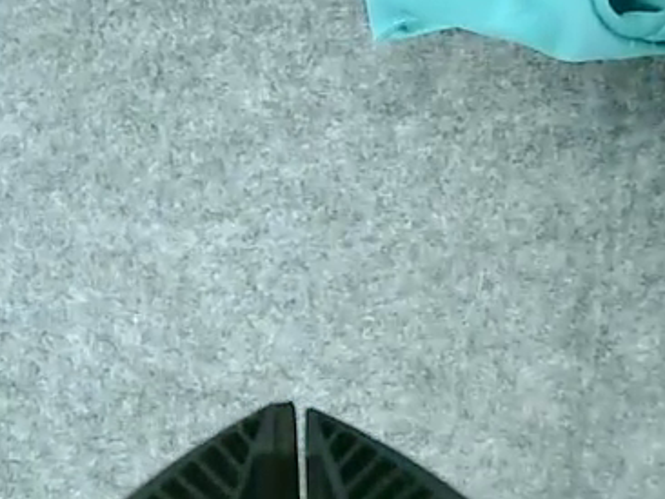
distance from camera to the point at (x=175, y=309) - 28.0 cm
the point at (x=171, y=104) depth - 27.3 cm
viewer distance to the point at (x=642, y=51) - 20.5 cm
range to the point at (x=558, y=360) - 24.0 cm
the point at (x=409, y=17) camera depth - 23.3 cm
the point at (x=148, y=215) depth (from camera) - 27.9 cm
